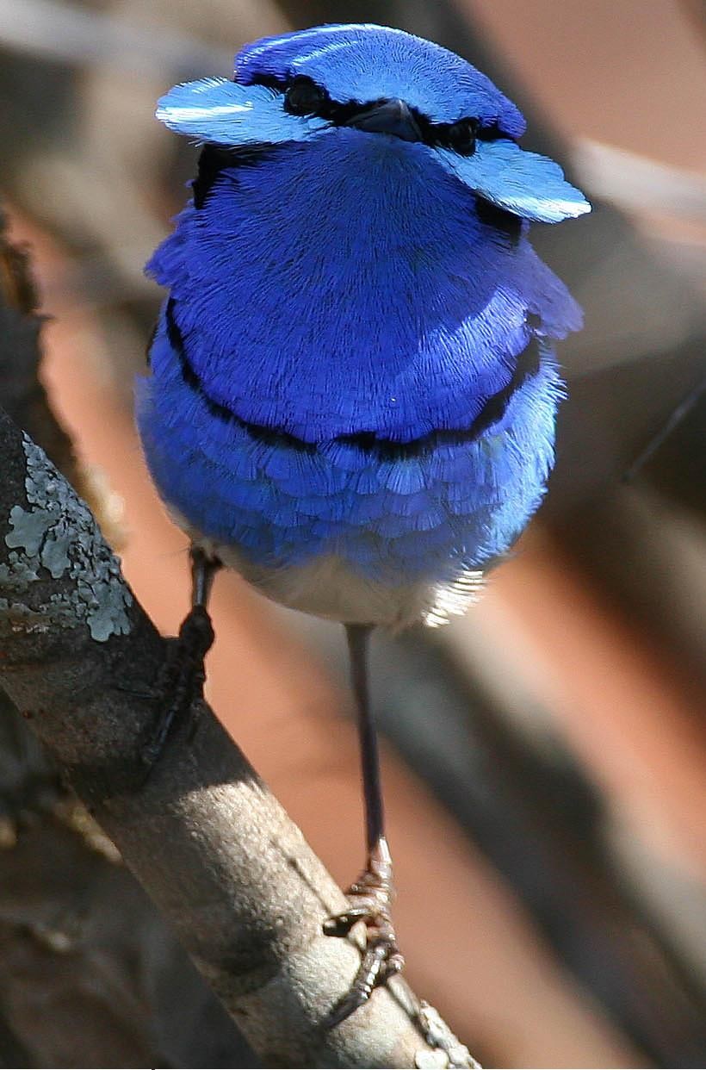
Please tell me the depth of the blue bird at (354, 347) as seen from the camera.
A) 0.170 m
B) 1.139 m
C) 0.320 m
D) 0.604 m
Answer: A) 0.170 m
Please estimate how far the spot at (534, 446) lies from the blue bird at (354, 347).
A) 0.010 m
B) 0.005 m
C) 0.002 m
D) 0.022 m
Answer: D) 0.022 m
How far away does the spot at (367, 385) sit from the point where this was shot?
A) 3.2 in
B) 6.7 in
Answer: B) 6.7 in
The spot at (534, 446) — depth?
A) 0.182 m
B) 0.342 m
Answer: A) 0.182 m
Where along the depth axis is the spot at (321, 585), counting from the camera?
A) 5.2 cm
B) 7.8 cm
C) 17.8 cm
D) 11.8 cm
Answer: C) 17.8 cm
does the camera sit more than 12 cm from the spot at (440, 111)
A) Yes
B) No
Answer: A) Yes
